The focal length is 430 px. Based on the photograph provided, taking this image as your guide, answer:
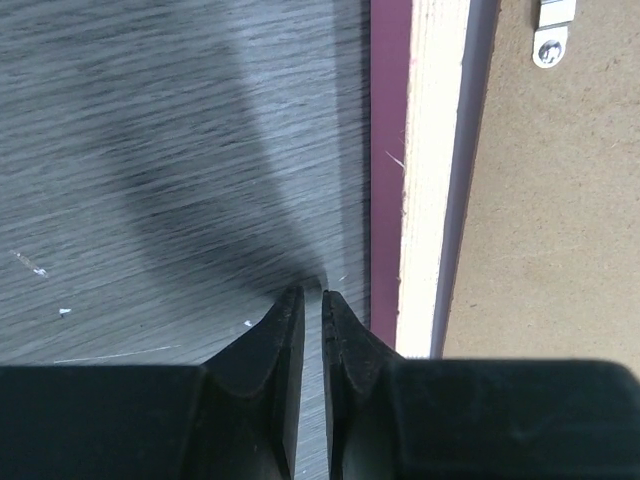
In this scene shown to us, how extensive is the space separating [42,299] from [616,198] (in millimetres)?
205

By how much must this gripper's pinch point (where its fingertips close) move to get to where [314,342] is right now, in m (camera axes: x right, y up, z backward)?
(0.001, -0.021, -0.017)

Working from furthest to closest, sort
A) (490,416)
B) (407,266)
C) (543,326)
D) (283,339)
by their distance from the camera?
1. (543,326)
2. (407,266)
3. (283,339)
4. (490,416)

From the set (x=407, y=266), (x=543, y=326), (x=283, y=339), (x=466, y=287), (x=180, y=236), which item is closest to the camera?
(x=283, y=339)

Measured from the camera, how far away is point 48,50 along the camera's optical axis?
9.0 cm

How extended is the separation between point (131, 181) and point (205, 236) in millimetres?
26

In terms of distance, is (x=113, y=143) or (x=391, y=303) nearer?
(x=113, y=143)

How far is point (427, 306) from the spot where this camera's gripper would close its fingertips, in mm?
48

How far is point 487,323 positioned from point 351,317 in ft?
0.33

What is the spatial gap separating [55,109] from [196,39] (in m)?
0.04

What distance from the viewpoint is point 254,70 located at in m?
0.11

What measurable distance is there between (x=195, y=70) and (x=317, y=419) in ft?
0.50

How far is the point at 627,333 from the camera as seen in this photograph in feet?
0.73

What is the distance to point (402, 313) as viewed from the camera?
0.16m

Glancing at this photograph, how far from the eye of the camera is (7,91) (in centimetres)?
9.1

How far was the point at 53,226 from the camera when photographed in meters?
0.11

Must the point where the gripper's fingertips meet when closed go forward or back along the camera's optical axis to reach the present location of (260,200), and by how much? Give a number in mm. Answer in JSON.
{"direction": "back", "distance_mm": 23}

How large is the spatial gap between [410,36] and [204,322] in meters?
0.10

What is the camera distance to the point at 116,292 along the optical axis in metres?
0.12

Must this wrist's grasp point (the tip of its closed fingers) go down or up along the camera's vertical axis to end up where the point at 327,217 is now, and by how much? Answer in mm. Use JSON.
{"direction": "up", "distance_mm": 26}

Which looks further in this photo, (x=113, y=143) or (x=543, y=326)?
(x=543, y=326)

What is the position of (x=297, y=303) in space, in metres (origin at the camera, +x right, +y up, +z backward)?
(-0.007, -0.019, -0.129)

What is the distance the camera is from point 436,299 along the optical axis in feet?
0.55

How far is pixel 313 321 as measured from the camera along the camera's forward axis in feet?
0.53

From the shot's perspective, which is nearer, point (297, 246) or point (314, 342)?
point (297, 246)

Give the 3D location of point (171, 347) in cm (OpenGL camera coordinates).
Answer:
(-4.9, -3.5, -14.2)

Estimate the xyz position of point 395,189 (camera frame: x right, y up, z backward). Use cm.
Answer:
(2.3, 1.5, -13.1)
